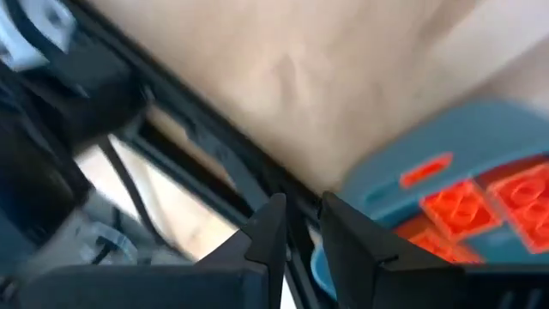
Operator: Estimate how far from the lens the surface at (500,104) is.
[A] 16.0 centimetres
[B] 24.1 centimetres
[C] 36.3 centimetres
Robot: [A]
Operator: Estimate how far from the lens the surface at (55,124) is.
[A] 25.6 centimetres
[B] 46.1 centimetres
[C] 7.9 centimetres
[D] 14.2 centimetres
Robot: [D]
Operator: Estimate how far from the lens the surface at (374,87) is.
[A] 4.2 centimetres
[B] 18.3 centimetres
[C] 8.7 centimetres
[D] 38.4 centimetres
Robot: [B]
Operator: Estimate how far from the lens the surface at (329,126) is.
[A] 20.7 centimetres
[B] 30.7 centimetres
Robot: [A]
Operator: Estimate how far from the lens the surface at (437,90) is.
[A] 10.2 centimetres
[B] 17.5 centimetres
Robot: [B]
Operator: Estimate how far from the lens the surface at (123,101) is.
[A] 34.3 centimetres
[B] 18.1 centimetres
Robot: [B]
